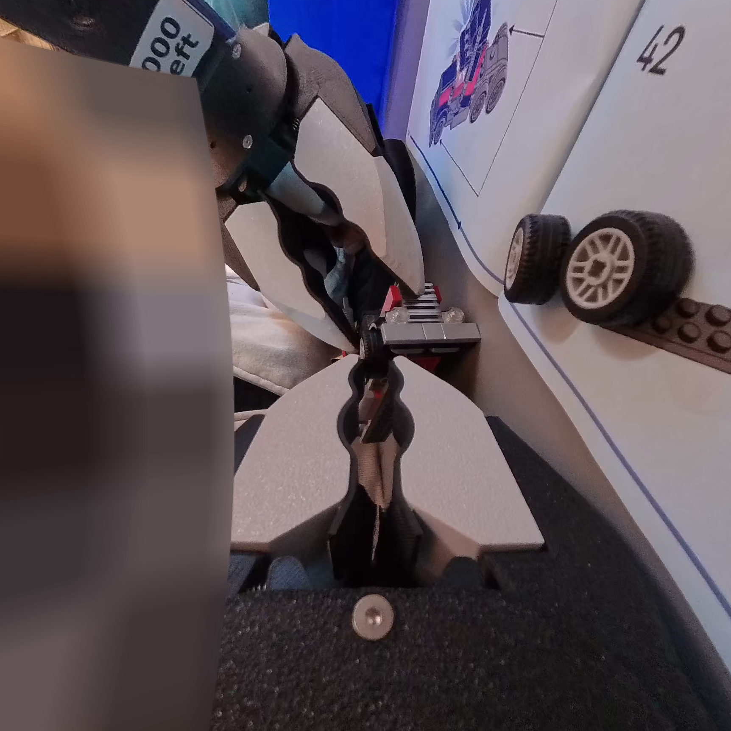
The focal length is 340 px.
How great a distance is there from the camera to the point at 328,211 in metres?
0.191

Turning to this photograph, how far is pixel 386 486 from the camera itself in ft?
0.864

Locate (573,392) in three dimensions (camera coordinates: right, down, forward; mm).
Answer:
(53, 7, 84)

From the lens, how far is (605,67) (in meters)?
0.080

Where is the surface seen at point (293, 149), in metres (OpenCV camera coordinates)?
(-0.033, -0.100, 0.166)

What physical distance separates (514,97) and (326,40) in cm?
28.5

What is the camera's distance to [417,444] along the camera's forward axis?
0.278 ft

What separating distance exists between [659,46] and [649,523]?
0.093m

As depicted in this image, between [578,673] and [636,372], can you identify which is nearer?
[578,673]

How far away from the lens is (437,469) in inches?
3.06

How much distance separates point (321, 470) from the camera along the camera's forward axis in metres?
0.078

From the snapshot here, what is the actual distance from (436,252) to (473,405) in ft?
0.385

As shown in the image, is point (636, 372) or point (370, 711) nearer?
point (370, 711)

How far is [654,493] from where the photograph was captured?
0.063 meters

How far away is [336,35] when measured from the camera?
12.20 inches

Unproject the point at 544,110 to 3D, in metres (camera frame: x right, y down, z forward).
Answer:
(0.052, -0.073, 0.100)

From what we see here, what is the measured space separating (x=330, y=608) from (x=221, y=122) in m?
0.203

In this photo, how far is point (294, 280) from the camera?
0.158 metres

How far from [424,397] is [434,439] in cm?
1.9

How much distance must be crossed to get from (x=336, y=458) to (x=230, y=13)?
1012 mm
